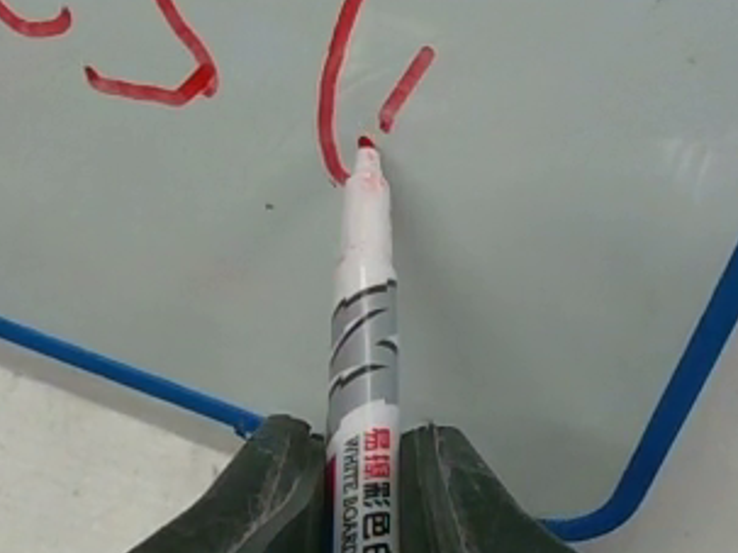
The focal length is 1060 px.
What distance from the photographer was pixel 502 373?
21.3 cm

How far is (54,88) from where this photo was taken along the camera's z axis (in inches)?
8.25

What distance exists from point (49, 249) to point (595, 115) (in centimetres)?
12.2

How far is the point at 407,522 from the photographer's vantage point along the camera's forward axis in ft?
0.366

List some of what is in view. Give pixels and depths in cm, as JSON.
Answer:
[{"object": "new stroke", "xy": [337, 54], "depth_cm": 18.8}, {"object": "white marker", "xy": [361, 461], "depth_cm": 13.0}]

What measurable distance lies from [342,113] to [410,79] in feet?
0.049

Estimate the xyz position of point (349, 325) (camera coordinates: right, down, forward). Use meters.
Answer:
(-0.003, 0.007, 0.152)

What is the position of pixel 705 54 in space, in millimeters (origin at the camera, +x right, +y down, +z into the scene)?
(54, -35, 169)

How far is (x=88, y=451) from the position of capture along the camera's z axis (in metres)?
0.263

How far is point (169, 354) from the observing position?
23.7 centimetres

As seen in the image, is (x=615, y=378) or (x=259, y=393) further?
(x=259, y=393)

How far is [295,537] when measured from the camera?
98mm

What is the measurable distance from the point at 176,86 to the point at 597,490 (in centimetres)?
11.9

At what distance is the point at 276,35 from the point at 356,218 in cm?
4.0

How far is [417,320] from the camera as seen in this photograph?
213 millimetres

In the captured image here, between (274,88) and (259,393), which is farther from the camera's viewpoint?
(259,393)

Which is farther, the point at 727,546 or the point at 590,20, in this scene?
the point at 727,546

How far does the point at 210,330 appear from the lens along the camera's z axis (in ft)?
0.755
